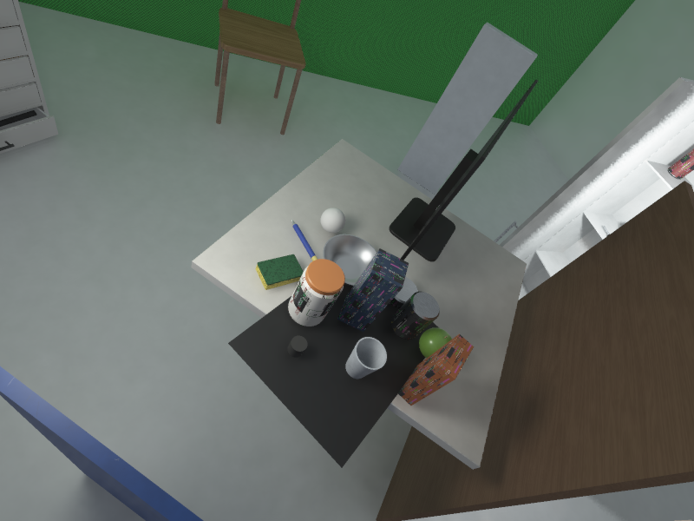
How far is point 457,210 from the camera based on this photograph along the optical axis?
8.405ft

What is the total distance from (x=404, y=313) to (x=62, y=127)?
6.267 ft

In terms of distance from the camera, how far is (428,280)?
1056mm

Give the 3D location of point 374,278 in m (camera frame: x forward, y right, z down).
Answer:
(0.736, 0.053, 0.035)

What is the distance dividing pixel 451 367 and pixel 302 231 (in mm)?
508

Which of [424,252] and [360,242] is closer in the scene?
[360,242]

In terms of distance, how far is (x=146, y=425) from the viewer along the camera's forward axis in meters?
1.23

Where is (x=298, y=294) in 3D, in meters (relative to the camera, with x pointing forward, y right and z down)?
(0.772, -0.098, 0.070)

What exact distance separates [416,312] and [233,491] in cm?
89.6

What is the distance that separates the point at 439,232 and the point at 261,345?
0.67 m

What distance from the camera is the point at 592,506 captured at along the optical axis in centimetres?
163.4

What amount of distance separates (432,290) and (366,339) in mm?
334

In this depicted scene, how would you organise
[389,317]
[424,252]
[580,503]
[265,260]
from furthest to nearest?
1. [580,503]
2. [424,252]
3. [389,317]
4. [265,260]

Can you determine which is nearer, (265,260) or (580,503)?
(265,260)

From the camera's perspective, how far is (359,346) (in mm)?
794

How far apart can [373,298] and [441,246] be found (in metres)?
0.45

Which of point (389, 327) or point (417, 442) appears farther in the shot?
point (417, 442)

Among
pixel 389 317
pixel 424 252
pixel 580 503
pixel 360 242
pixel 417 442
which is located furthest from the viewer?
pixel 580 503

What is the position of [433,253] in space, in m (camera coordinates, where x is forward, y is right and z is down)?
(1.110, 0.253, -0.019)

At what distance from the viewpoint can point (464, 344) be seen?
2.435 ft

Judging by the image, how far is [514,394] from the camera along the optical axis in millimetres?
1021

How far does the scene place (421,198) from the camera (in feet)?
4.15

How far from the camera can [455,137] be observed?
2.27 metres
